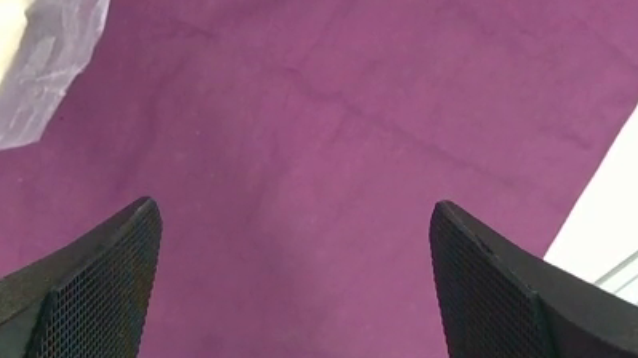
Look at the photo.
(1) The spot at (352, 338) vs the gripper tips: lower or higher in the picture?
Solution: The spot at (352, 338) is lower in the picture.
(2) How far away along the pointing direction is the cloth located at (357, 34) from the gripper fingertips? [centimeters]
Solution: About 17.1 centimeters along the axis.
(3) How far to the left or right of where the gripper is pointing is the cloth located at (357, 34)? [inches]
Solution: 1.2 inches right.
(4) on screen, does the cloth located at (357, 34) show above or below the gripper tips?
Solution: The cloth located at (357, 34) appears above the gripper tips in the shot.
